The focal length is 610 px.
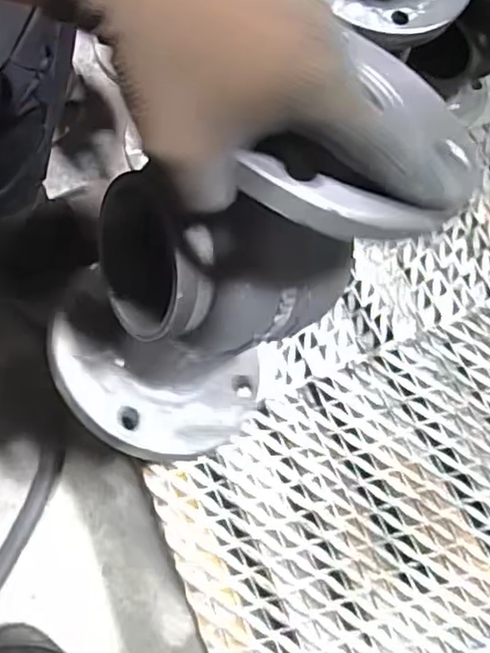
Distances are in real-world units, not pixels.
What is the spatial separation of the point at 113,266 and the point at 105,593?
17.30 inches

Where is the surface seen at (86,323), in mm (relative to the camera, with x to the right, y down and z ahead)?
(-133, -6, 500)

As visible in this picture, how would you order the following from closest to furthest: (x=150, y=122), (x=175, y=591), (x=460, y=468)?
(x=150, y=122), (x=460, y=468), (x=175, y=591)

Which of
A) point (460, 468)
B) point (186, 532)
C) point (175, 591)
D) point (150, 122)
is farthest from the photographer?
point (175, 591)

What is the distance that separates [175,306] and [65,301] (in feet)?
0.68

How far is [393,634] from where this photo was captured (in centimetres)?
55.7

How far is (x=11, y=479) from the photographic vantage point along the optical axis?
0.71m

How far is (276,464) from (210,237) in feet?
0.91

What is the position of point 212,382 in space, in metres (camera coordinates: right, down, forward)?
(-0.030, 0.038, 0.500)

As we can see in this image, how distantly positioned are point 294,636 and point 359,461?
14.1 cm

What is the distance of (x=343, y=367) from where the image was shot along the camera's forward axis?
0.59 m

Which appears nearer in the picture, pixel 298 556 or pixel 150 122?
pixel 150 122

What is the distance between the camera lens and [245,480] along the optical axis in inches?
21.84

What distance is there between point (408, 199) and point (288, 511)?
13.69 inches

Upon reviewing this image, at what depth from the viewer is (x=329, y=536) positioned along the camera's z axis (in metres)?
0.56

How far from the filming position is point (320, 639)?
54.6cm

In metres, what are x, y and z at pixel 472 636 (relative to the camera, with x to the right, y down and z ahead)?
(0.163, 0.224, 0.567)

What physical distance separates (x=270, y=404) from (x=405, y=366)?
13.1 centimetres

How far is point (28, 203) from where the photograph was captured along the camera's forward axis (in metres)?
0.61

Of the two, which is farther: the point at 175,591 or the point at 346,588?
the point at 175,591

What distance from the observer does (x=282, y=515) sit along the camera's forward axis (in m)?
0.56

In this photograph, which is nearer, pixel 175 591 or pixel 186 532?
pixel 186 532

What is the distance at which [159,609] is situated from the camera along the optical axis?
2.337ft
